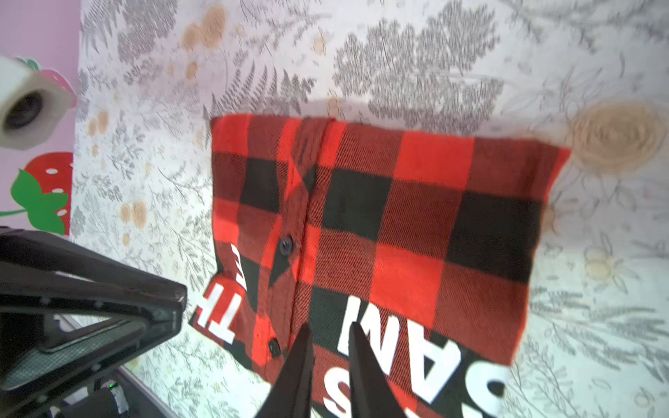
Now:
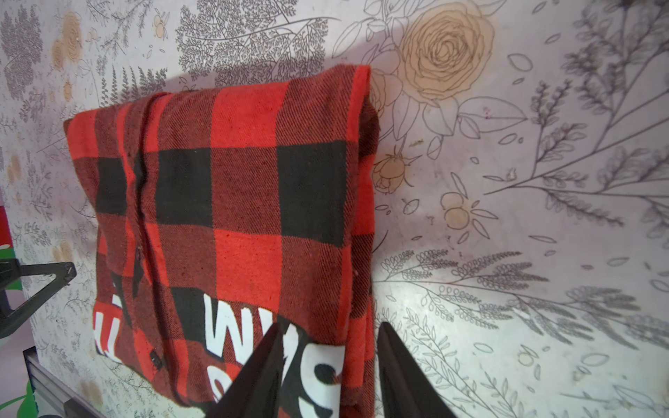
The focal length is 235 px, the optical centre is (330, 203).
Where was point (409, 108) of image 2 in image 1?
[570, 172]
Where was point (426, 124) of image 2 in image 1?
[584, 188]
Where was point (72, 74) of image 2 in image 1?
[202, 57]
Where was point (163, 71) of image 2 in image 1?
[311, 80]
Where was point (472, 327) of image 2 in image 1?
[594, 364]
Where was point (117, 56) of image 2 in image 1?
[262, 55]
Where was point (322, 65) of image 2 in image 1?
[488, 117]
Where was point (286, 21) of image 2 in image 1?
[461, 73]
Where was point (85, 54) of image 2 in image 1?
[224, 45]
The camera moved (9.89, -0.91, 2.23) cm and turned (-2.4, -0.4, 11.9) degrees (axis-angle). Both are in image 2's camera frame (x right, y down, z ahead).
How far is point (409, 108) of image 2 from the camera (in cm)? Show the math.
Match in image 1: (570, 172)
Lens distortion: small
Corrected for the turn = (570, 172) rotated by (2.4, 0.4, -11.9) degrees = (563, 112)
Shift in x = 563 - 409 = 154 px
Pixels from centre = 563 - 330 = 233 px
Depth = (focal length * move right - pixels from centre * move ahead) / shift = (235 * 9.89 - 233 * 2.23) / 154 = (2324.15 - 519.59) / 154 = 1804.56 / 154 = 11.7 cm
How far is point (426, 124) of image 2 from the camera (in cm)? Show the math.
Match in image 1: (584, 188)
Lens distortion: small
Corrected for the turn = (584, 188) rotated by (2.4, 0.4, -11.9) degrees = (580, 125)
Shift in x = 580 - 426 = 154 px
Pixels from centre = 580 - 330 = 250 px
Depth = (focal length * move right - pixels from centre * move ahead) / shift = (235 * 9.89 - 250 * 2.23) / 154 = (2324.15 - 557.5) / 154 = 1766.65 / 154 = 11.5 cm
